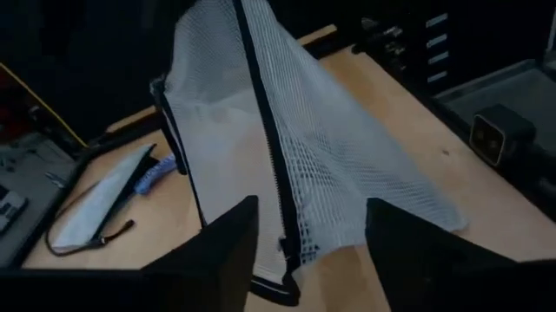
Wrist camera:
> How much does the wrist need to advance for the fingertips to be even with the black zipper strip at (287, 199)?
about 0.019 m
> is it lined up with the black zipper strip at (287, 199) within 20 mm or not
yes
